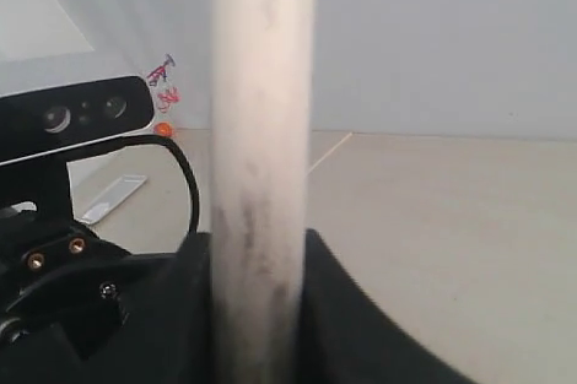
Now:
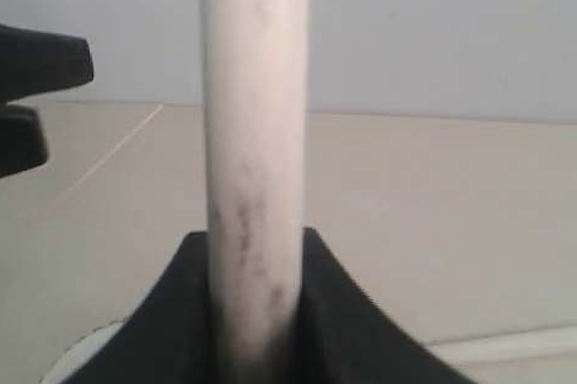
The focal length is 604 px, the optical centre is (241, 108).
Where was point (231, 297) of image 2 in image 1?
moved
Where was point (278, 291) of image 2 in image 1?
moved
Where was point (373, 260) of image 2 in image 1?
out of view
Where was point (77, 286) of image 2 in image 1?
hidden
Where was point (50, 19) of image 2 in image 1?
hidden
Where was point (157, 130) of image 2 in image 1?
[348, 160]
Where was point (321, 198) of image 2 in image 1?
[540, 232]
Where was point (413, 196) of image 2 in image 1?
out of view
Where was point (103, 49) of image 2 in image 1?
hidden
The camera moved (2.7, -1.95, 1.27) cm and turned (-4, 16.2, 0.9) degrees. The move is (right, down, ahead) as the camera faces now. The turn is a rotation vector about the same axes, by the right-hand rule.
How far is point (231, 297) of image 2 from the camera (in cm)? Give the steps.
Match in image 1: it moved, so can't triangulate
Estimated depth ≈ 8.6 cm
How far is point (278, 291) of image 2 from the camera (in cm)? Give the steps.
Match in image 1: it moved, so can't triangulate
Estimated depth ≈ 8.6 cm
